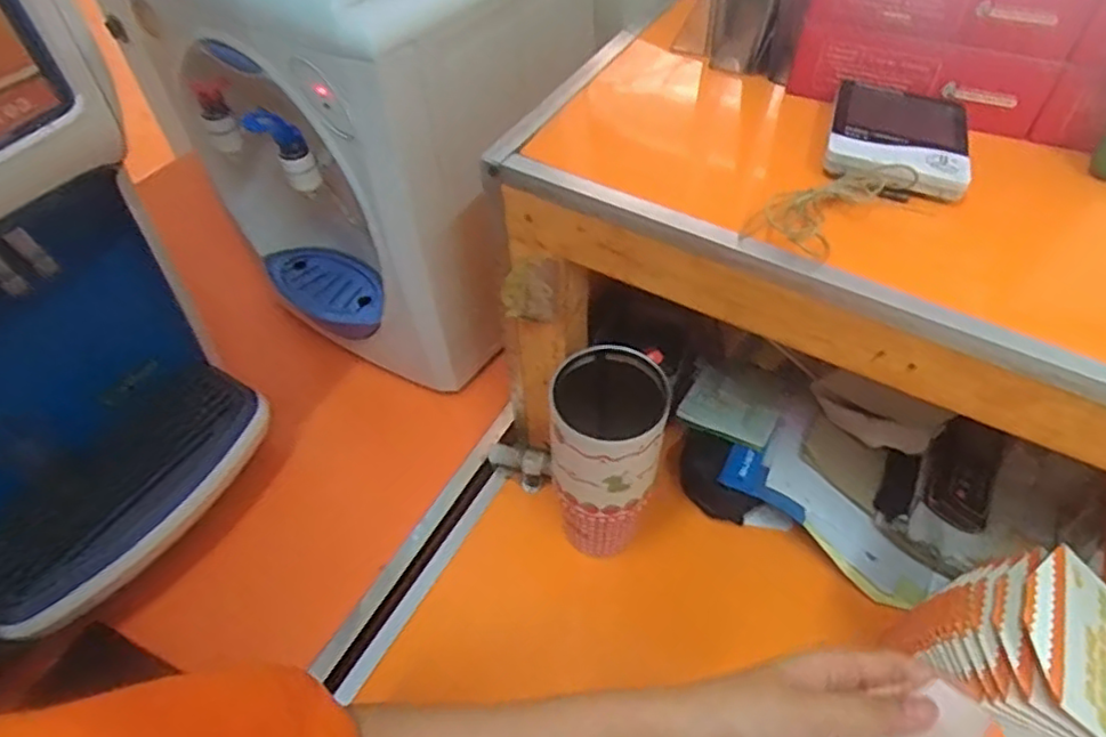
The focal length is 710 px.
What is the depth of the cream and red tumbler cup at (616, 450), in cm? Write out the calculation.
Opposite edges: (608, 344), (608, 557)
Actual size ≈ 18.2 cm
Size in pixels = 557 − 344 = 213 px
Depth = focal length × actual size / size in pixels = 710 × 18.2 / 213 = 60.7 cm
